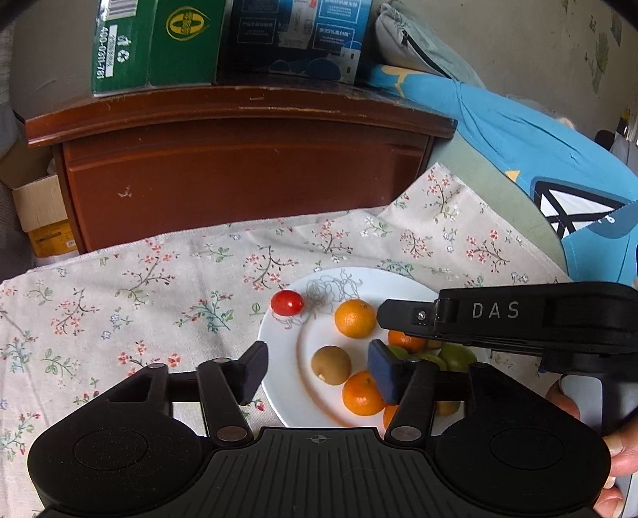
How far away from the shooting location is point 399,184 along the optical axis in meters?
0.383

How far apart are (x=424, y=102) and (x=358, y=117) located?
0.183 meters

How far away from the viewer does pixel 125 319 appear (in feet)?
0.702

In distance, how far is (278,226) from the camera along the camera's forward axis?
0.338 m

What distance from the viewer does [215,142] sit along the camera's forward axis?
0.802 ft

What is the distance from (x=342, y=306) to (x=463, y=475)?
0.196 m

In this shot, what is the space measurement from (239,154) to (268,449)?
10.58 inches

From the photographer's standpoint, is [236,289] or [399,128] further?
[399,128]

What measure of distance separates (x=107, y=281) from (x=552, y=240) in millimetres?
455

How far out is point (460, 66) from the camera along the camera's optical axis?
0.354 metres

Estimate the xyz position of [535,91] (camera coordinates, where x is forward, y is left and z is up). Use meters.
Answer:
(0.767, -0.848, 0.722)

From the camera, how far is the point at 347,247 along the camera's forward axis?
34.4cm

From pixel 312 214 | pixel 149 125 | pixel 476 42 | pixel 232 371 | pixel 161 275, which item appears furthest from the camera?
pixel 476 42

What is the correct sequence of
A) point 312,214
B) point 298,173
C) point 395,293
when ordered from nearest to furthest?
point 395,293
point 298,173
point 312,214

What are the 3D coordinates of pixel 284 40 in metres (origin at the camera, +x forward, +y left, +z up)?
(0.374, 0.057, 0.385)

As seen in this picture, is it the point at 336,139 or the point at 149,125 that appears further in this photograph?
the point at 336,139

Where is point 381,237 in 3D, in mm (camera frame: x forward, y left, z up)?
(360, -76, 47)

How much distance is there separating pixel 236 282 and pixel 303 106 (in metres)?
0.176

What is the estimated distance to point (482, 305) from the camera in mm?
98

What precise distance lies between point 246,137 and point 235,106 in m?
0.040

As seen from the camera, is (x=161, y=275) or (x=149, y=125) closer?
(x=149, y=125)

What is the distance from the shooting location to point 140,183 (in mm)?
236

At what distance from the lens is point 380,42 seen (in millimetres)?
389
